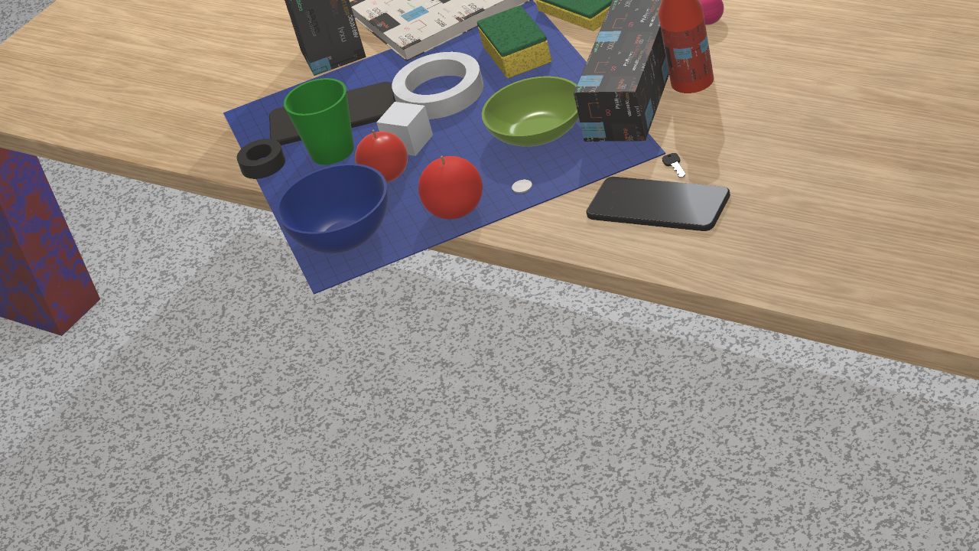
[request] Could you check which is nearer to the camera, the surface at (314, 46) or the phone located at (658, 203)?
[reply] Between the surface at (314, 46) and the phone located at (658, 203), the one more in the foreground is the phone located at (658, 203).
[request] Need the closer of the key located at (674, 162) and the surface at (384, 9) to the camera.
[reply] When the key located at (674, 162) and the surface at (384, 9) are compared by distance to the camera, the closer is the key located at (674, 162).
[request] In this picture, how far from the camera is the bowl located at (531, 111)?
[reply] Along the camera's viewing axis, the bowl located at (531, 111) is 7.2 ft out.
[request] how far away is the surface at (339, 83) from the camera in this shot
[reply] The camera is separated from the surface at (339, 83) by 7.2 ft.
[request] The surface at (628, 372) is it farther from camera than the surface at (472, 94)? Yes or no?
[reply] yes
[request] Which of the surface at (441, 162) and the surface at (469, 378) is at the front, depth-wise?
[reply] For the surface at (441, 162) versus the surface at (469, 378), closer to the camera is the surface at (441, 162).
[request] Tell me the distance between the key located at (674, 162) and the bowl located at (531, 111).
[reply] The real-world distance between the key located at (674, 162) and the bowl located at (531, 111) is approximately 0.7 ft.
